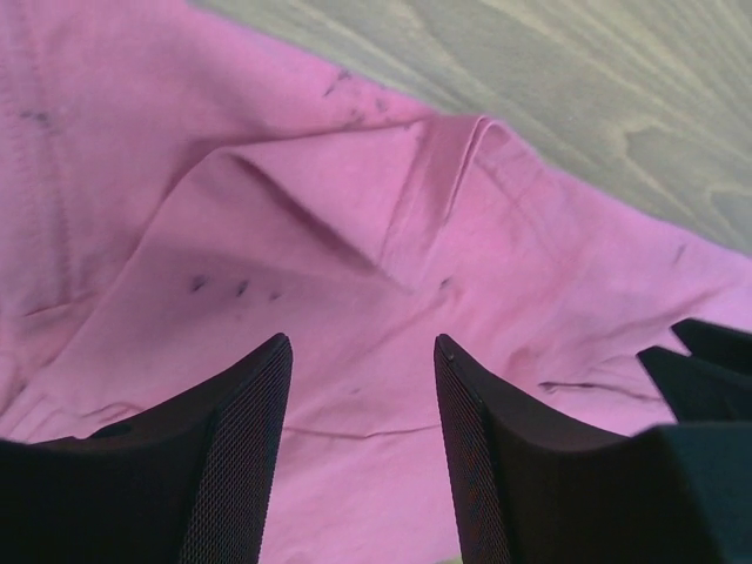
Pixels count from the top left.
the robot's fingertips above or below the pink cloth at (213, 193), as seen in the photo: below
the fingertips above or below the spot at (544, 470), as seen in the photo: above
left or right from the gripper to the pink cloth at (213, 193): left
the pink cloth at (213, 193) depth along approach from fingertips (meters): 0.044
